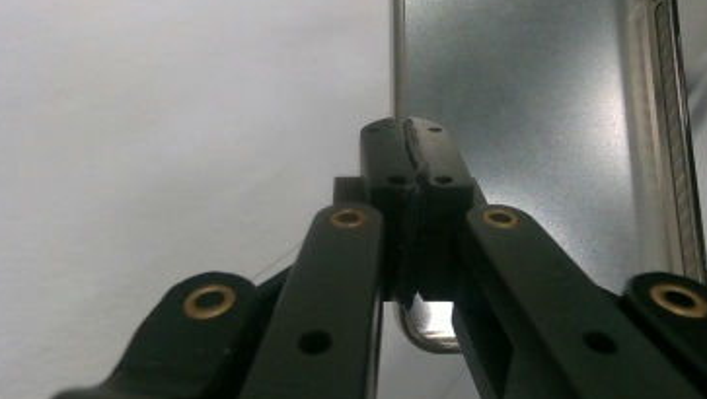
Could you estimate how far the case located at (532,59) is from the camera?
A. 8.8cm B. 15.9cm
B.
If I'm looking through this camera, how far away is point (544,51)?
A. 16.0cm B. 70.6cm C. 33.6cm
A.
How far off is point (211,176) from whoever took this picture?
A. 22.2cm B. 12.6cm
A.
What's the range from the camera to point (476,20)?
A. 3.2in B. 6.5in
B.
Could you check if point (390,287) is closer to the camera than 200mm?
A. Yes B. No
A.
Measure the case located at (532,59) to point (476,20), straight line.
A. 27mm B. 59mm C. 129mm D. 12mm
A.
